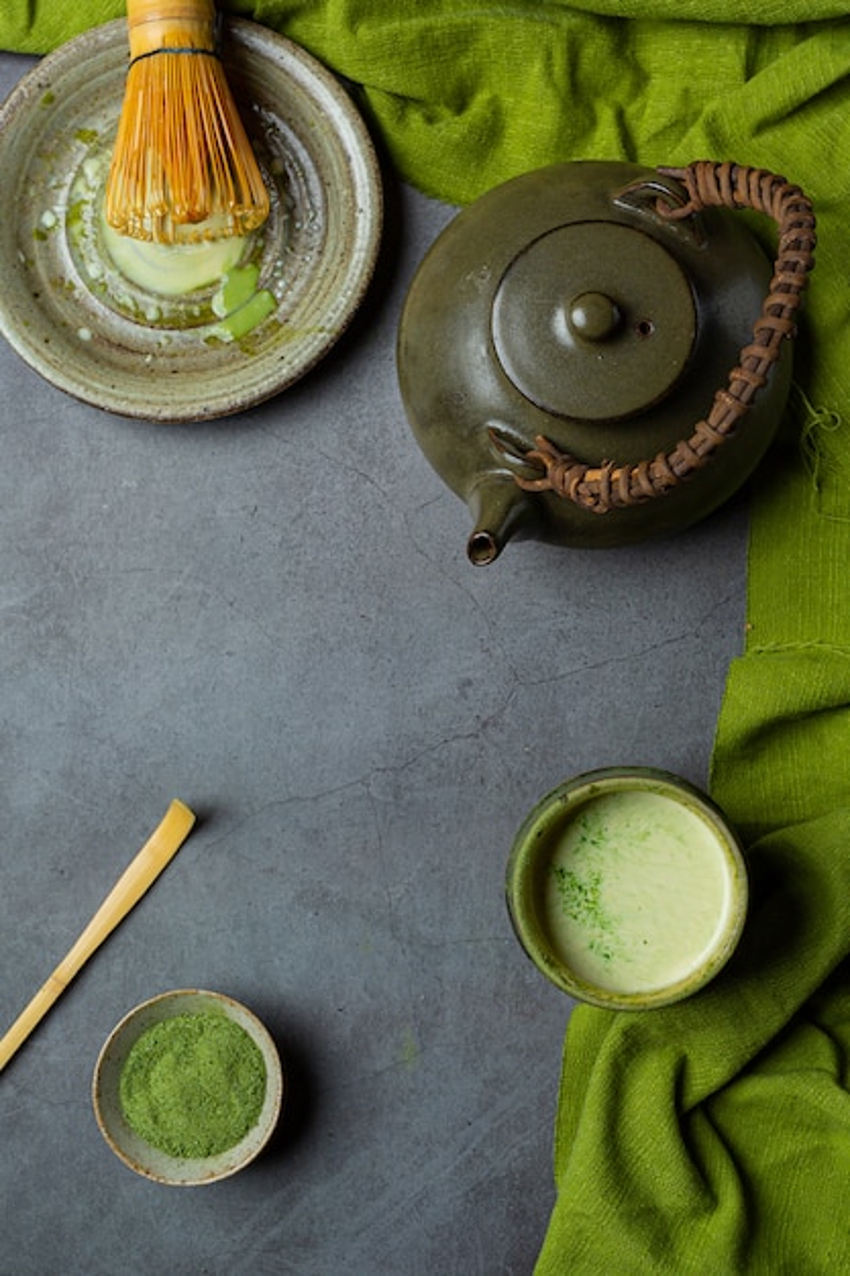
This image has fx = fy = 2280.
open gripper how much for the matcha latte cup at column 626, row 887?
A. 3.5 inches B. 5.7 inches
A
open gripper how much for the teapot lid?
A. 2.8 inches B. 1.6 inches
A
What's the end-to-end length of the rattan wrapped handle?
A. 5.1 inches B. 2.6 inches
A
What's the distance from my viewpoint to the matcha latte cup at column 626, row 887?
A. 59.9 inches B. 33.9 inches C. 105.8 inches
B
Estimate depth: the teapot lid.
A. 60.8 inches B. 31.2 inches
B
